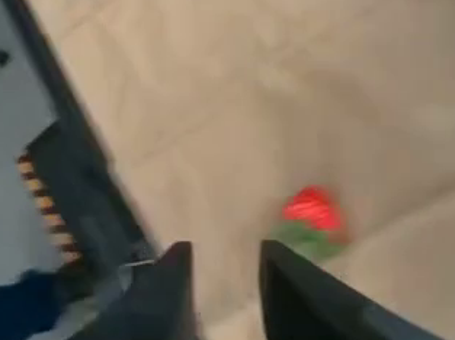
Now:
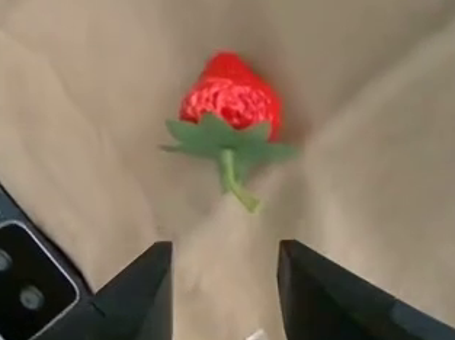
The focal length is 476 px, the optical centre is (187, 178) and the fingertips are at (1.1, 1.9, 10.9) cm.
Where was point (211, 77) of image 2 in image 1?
[302, 199]
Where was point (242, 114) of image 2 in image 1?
[317, 221]
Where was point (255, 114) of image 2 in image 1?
[327, 223]
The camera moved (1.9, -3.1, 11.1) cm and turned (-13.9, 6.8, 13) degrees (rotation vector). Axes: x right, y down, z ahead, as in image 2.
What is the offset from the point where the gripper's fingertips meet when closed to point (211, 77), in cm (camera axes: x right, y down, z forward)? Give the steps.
In image 1: (302, 199)
Lens distortion: small
With the camera's turn undone = (302, 199) rotated by (13.9, -6.8, -13) degrees = (235, 64)
Disparity in x = 235 − 211 = 24 px
Pixels from centre = 235 − 187 = 48 px
Depth = (focal length × move right − pixels from centre × move ahead) ÷ disparity = (476 × 1.9 − 48 × 11.1) ÷ 24 = (904.4 − 532.8) ÷ 24 = 371.6 ÷ 24 = 15.5 cm
Right of the camera = (x − centre x) × depth ÷ focal length = (211 − 187) × 15.5 ÷ 476 = 0.8 cm
Down from the camera = (y − centre y) × depth ÷ focal length = (77 − 178) × 15.5 ÷ 476 = -3.3 cm
From the fingertips = (right, down, depth) − fingertips = (0.8, -3.3, 15.5) − (1.1, 1.9, 10.9) = (-0.3, -5.2, 4.6) cm
Between the fingers? no
